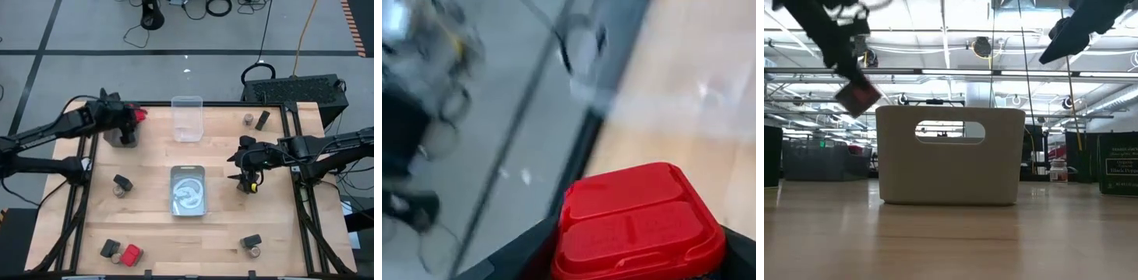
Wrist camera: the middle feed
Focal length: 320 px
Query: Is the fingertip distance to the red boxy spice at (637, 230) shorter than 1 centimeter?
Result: no
